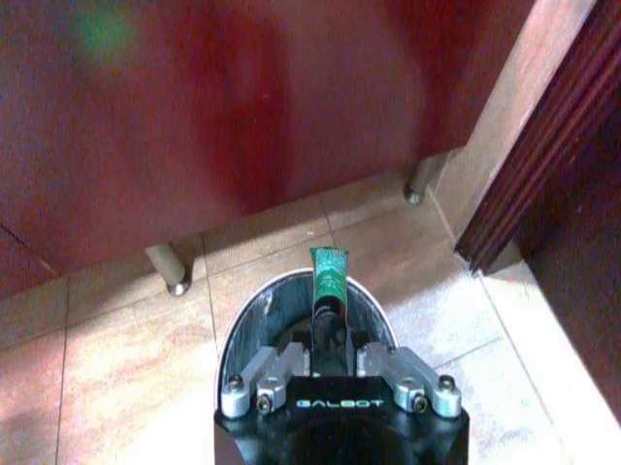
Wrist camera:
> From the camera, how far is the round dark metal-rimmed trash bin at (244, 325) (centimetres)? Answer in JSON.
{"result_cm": 41.8}
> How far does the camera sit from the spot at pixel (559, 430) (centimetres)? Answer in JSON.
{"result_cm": 58.3}
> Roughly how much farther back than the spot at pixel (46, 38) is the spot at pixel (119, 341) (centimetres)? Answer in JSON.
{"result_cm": 38.1}
